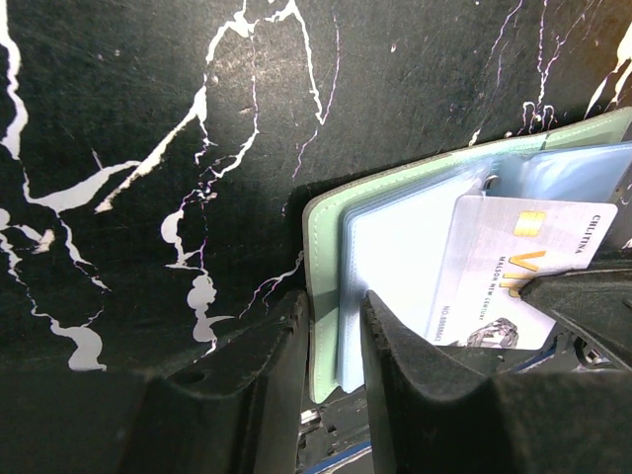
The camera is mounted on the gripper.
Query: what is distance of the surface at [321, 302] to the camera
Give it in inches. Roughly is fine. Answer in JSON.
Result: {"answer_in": 6}
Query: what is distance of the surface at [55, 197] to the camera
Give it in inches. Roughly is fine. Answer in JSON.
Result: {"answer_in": 4}
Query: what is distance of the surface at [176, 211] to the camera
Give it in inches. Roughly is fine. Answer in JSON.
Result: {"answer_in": 4}
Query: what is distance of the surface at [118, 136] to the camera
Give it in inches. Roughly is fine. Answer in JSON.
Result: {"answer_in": 4}
